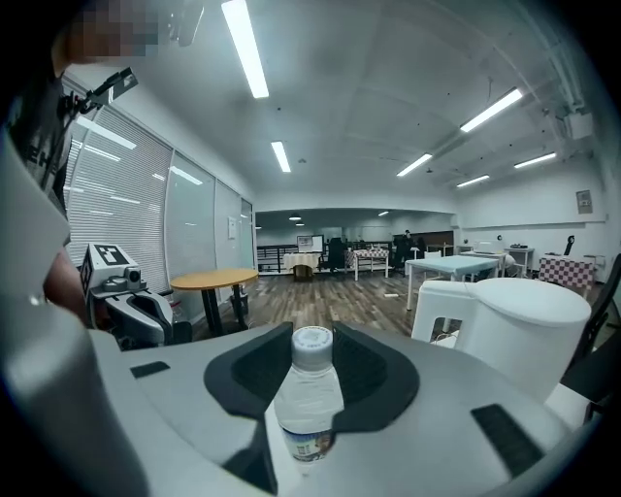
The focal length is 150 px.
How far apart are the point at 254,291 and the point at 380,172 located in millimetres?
5366

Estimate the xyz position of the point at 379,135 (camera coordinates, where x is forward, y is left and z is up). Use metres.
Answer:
(2.905, -1.684, 2.846)

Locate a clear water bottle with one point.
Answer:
(310, 399)

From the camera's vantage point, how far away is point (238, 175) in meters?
3.467

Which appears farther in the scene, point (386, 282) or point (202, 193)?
point (386, 282)

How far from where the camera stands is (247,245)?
13.587 feet

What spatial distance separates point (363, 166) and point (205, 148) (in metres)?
4.373

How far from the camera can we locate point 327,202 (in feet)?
15.317

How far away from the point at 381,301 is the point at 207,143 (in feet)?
14.113

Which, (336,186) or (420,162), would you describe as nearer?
(420,162)

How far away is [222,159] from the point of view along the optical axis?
2.637 m

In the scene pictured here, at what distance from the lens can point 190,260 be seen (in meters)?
1.805

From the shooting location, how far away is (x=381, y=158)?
384.0 centimetres

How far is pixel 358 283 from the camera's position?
3.497 meters

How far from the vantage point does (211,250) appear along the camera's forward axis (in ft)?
7.711

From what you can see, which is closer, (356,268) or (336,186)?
(356,268)

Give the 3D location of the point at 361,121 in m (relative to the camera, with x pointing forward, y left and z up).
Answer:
(2.558, -1.100, 2.852)

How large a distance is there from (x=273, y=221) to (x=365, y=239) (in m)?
3.539
